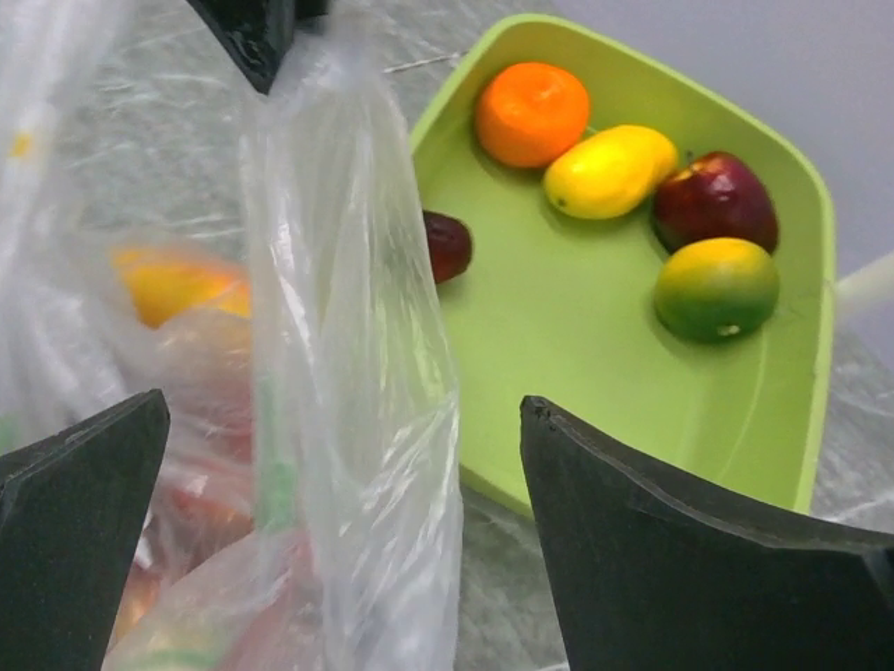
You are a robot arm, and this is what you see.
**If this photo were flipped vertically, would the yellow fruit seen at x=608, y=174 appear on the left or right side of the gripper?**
right

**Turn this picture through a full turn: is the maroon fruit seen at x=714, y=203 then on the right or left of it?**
right

